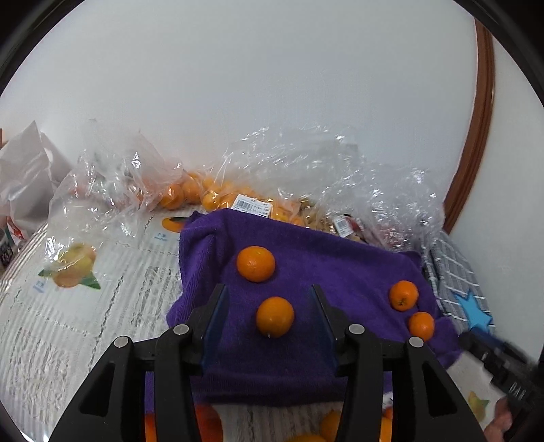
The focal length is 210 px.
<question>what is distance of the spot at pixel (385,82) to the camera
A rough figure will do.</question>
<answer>0.32 meters</answer>
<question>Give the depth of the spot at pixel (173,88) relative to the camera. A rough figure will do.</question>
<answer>0.29 meters</answer>
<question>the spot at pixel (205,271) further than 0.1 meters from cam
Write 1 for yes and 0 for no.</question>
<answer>1</answer>
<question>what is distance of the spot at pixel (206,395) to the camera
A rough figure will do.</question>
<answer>0.10 meters</answer>
